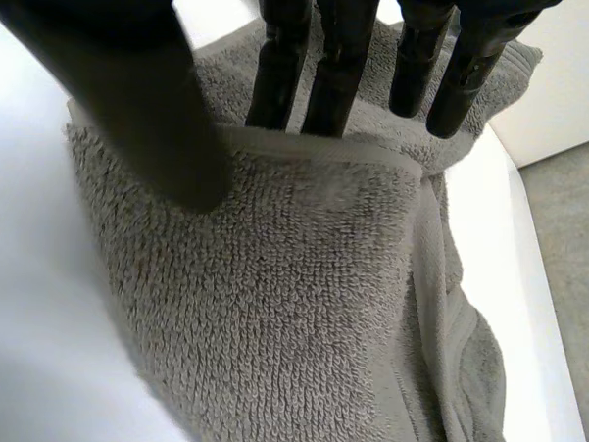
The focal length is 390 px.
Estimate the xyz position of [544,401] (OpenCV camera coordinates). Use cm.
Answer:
(30.2, 21.8, 46.6)

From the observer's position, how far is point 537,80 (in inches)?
27.17

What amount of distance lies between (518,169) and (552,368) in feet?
1.56

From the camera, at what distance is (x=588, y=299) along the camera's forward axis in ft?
2.01

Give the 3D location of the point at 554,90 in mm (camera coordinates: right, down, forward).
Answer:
(473, -238, 699)

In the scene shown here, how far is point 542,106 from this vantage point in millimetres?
723

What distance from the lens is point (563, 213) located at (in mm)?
724

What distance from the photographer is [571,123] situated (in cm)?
73.9

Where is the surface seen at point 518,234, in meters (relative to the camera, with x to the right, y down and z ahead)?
(0.376, 0.023, 0.646)

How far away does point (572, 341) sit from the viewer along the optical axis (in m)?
0.59

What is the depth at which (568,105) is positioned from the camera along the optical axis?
0.71m

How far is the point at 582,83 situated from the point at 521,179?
0.22 m

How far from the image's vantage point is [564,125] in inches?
29.32

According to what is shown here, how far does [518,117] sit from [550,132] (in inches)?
3.01

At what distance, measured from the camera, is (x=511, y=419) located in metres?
0.39
